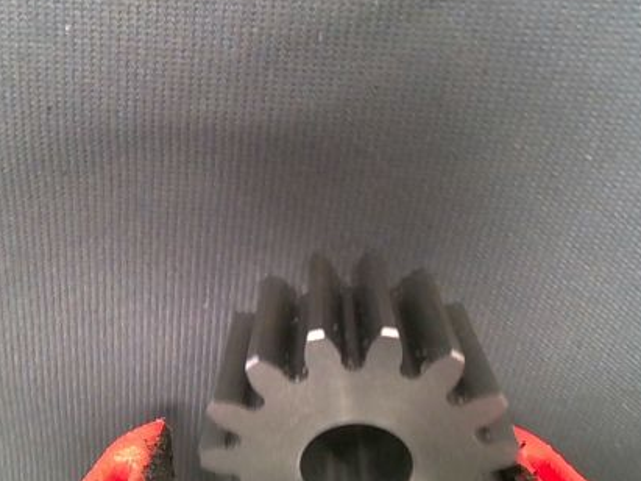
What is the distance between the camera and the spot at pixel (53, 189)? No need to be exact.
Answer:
About 3in.
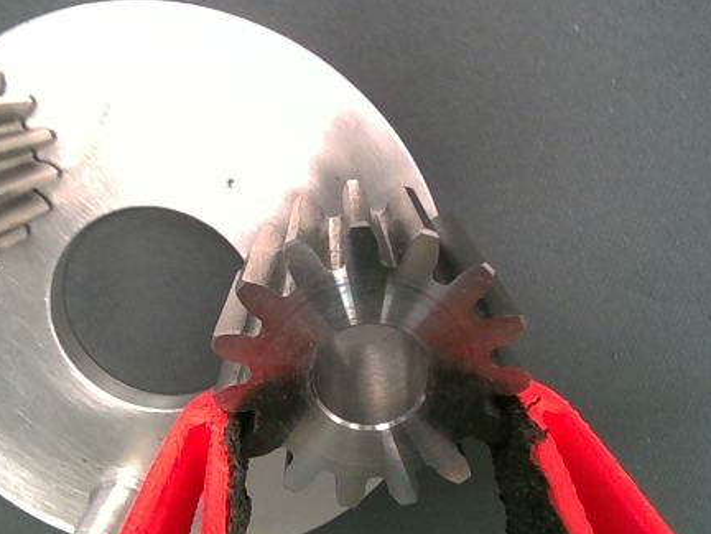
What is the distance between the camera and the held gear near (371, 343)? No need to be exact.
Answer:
About 3in.
